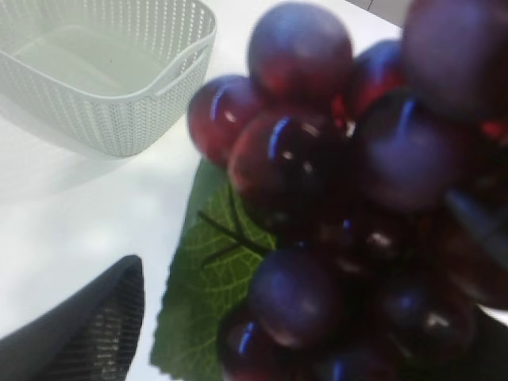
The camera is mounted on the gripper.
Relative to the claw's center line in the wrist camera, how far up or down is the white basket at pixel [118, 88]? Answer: 15 mm up
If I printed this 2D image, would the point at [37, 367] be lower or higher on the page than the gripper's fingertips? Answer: lower
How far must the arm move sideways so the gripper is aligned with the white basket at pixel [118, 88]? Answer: 140 mm left
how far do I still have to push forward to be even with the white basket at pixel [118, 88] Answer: 297 mm
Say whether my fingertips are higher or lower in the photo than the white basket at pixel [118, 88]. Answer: lower
